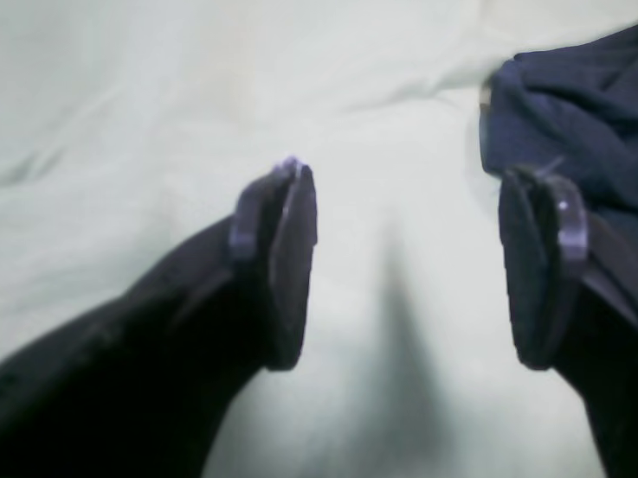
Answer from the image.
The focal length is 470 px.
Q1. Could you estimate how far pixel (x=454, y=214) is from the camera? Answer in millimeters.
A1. Around 221 millimeters

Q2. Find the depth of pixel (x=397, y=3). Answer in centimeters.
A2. Around 25.1 centimeters

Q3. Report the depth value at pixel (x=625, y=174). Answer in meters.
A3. Around 0.211 meters

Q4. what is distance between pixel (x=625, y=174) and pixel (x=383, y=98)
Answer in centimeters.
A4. Around 12.8 centimeters

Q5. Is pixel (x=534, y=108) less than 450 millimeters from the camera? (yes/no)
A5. Yes

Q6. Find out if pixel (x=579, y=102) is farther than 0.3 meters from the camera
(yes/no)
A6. No

